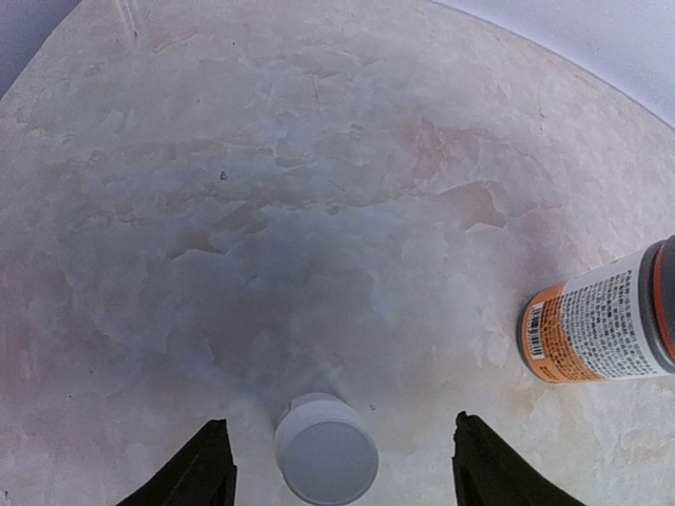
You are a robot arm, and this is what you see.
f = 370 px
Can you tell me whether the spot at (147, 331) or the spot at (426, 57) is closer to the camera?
The spot at (147, 331)
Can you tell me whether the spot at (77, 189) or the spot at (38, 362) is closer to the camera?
The spot at (38, 362)
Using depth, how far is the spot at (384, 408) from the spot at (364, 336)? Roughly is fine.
34 mm
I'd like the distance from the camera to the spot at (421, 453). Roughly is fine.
152 mm
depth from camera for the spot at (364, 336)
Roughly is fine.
166 mm
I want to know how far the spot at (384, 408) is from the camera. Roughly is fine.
157 mm
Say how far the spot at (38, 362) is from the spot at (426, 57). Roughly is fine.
299 mm
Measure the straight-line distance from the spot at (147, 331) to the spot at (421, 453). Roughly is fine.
137 mm
